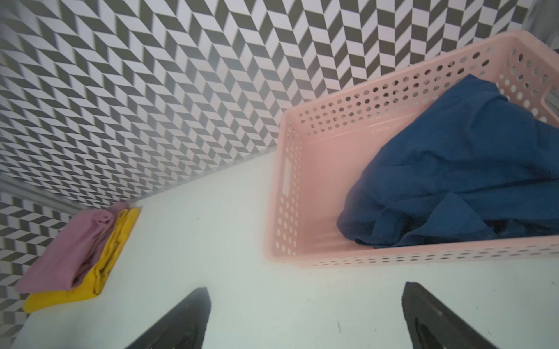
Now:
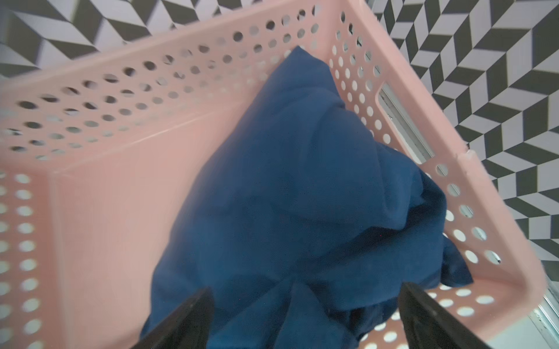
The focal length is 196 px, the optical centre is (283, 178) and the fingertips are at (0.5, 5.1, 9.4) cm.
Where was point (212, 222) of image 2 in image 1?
[391, 169]
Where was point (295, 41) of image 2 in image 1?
[467, 72]
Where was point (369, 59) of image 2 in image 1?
[536, 73]
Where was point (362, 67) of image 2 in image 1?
[528, 80]
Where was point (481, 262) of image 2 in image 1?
out of view
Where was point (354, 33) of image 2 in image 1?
[523, 59]
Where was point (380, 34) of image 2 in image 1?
[549, 55]
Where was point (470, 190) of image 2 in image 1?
out of view
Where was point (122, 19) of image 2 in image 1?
[358, 77]
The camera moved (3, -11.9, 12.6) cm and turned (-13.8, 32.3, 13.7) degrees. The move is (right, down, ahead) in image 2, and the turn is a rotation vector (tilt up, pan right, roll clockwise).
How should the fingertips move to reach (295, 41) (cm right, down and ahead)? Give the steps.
Match in image 1: (467, 72)
Lens distortion: small, but non-square pixels can throw off triangulation
Depth ≈ 20.7 cm
Right of the camera ≈ 1.3 cm
Down from the camera ≈ -13.5 cm
Offset = (right, down, depth) - fingertips = (1.3, -13.5, 20.7) - (0.5, 5.1, 9.4) = (0.8, -18.6, 11.3) cm
Between the fingers? no
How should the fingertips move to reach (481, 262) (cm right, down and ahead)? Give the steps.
Match in image 1: out of view, so can't triangulate
Depth ≈ 13.2 cm
Right of the camera ≈ 13.4 cm
Down from the camera ≈ 5.3 cm
Offset = (right, down, depth) - fingertips = (13.4, 5.3, 13.2) - (0.5, 5.1, 9.4) = (12.9, 0.2, 3.8) cm
Between the fingers? no
